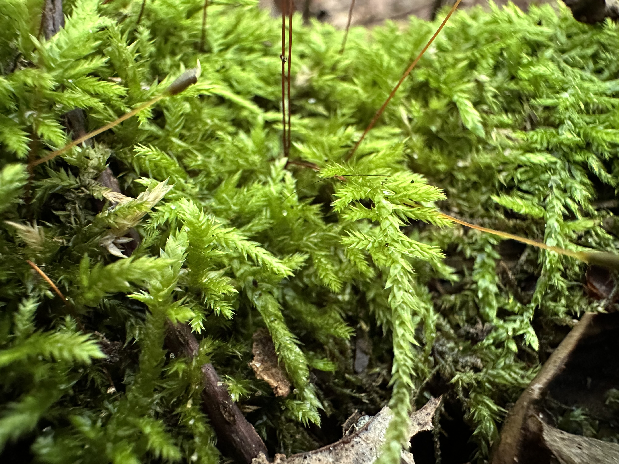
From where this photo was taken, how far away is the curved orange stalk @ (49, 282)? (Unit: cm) Estimated at 3.1 cm.
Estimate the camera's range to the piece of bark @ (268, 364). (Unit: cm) Roughly 3.4 cm from the viewpoint.
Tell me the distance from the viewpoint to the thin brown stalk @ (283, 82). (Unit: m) 0.039 m or so.
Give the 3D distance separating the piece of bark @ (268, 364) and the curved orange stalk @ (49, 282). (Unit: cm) 1.6 cm or so.
